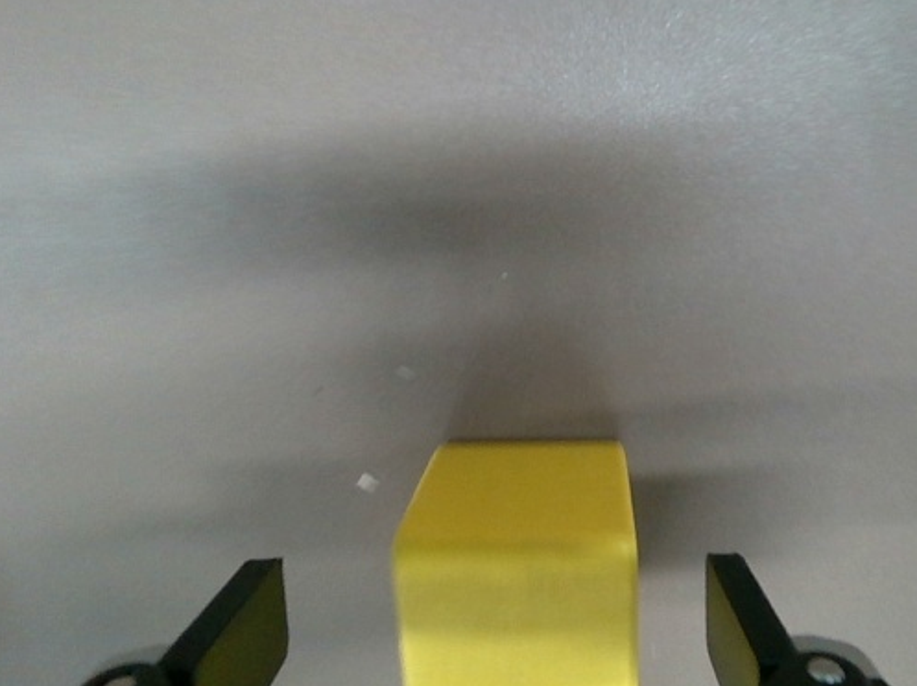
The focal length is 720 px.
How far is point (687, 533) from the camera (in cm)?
19.5
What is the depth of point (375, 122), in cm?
17.4
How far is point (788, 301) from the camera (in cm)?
17.8
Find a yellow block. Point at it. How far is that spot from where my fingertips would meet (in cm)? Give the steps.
Where the fingertips would meet: pixel (496, 568), depth ≈ 16.4 cm
Yellow block: pixel (515, 541), depth ≈ 14.7 cm
Ahead = object depth - fingertip depth = 14.7 - 16.4 = -1.7 cm
Right of the fingertips ≈ 0.5 cm
Down from the fingertips ≈ -1.2 cm
Straight-line distance = sqrt(ahead^2 + right^2 + down^2) = sqrt((-1.7)^2 + 0.5^2 + (-1.2)^2) = 2.1 cm
